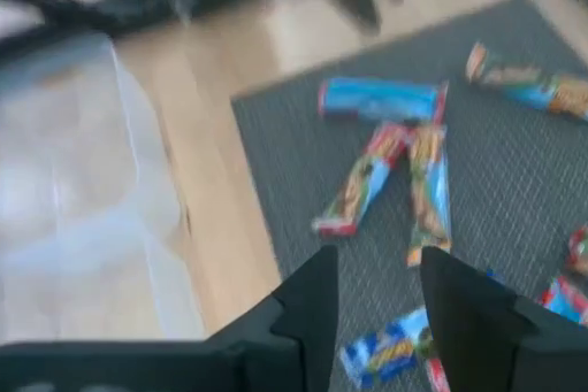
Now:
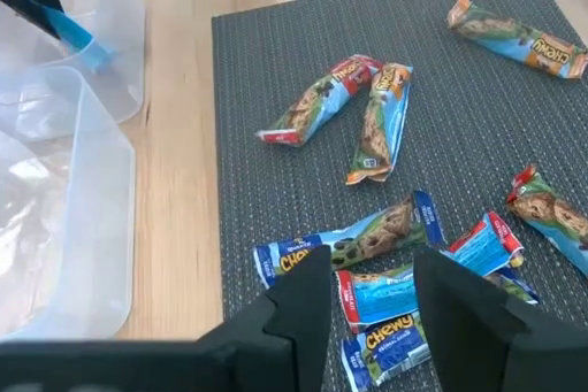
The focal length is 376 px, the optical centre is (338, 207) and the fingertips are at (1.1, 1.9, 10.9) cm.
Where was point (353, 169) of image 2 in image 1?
[413, 245]
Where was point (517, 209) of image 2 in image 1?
[578, 270]
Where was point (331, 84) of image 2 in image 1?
[373, 164]
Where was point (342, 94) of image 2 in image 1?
[384, 172]
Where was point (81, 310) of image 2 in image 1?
out of view
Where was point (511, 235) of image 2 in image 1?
[579, 296]
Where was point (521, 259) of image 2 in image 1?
out of view
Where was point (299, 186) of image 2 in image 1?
[362, 271]
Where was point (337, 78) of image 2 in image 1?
[377, 157]
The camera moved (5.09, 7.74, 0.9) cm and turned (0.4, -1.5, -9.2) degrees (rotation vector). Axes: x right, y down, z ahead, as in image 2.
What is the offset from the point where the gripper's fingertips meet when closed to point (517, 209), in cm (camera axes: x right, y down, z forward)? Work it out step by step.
Same point in image 1: (578, 270)
Lens distortion: small
Corrected for the turn = (578, 270) rotated by (-0.4, 1.5, 9.2) degrees = (579, 313)
Shift in y = 313 − 209 = 104 px
Pixels from centre = 313 − 207 = 106 px
Depth = (focal length × move down − pixels from centre × move ahead) / shift = (376 × 7.74 − 106 × 0.9) / 104 = (2910.24 − 95.4) / 104 = 2814.84 / 104 = 27.1 cm
Right of the camera = (x − centre x) × depth / focal length = (517 − 338) × 27.1 / 376 = 12.9 cm
Down from the camera = (y − centre y) × depth / focal length = (209 − 207) × 27.1 / 376 = 0.1 cm
Offset = (right, down, depth) − fingertips = (12.9, 0.1, 27.1) − (1.1, 1.9, 10.9) = (11.8, -1.8, 16.2) cm
Would the fingertips close on that exact spot? no
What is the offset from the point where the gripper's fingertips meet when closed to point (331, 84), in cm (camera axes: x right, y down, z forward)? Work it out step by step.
Same point in image 1: (373, 164)
Lens distortion: small
Corrected for the turn = (373, 164) rotated by (-0.4, 1.5, 9.2) degrees = (389, 173)
Shift in y = 173 − 84 = 89 px
Pixels from centre = 173 − 207 = -34 px
Depth = (focal length × move down − pixels from centre × move ahead) / shift = (376 × 7.74 − (-34) × 0.9) / 89 = (2910.24 − (-30.6)) / 89 = 2940.84 / 89 = 33.0 cm
Right of the camera = (x − centre x) × depth / focal length = (331 − 338) × 33.0 / 376 = -0.6 cm
Down from the camera = (y − centre y) × depth / focal length = (84 − 207) × 33.0 / 376 = -10.8 cm
Offset = (right, down, depth) − fingertips = (-0.6, -10.8, 33.0) − (1.1, 1.9, 10.9) = (-1.7, -12.7, 22.1) cm
Would the fingertips close on that exact spot? no
